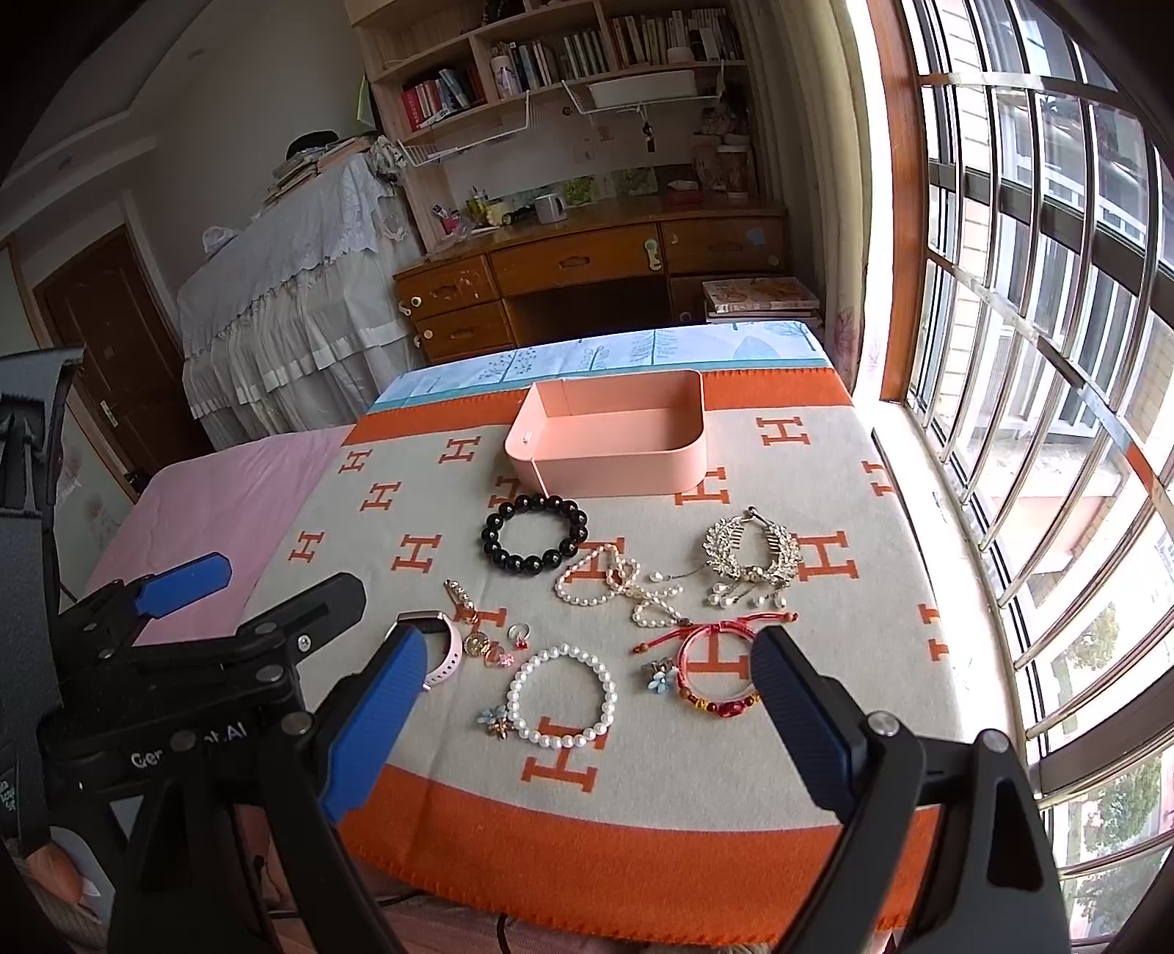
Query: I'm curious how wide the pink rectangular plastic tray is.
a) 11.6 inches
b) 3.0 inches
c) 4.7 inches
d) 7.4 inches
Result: d
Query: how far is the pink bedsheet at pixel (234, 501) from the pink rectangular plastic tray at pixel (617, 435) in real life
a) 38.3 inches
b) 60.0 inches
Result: a
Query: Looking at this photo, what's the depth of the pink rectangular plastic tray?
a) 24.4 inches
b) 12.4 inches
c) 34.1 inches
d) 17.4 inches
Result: d
